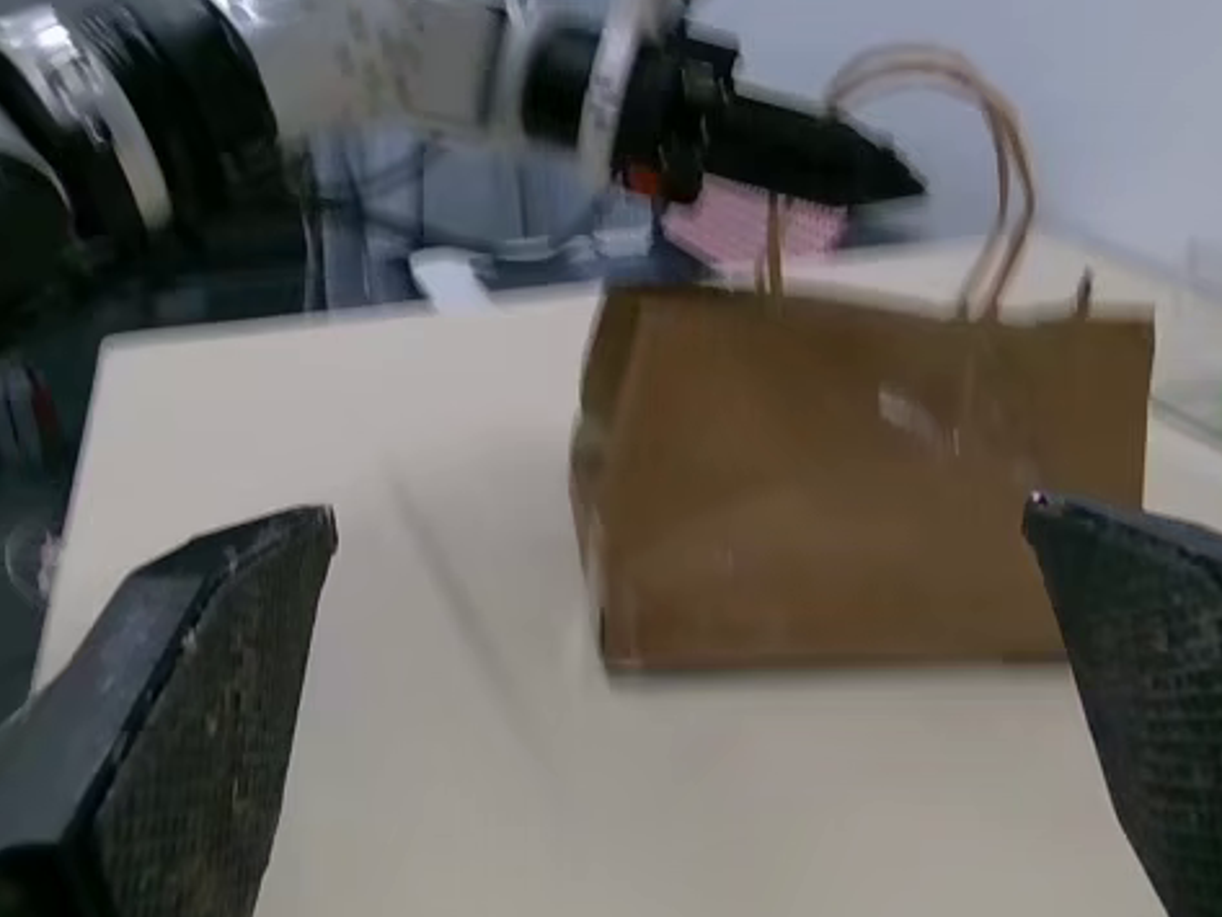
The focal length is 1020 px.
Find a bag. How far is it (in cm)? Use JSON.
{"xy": [804, 468], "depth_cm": 37.3}
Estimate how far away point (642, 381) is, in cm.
36.0
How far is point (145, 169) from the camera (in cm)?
30.6
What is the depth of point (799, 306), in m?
0.362
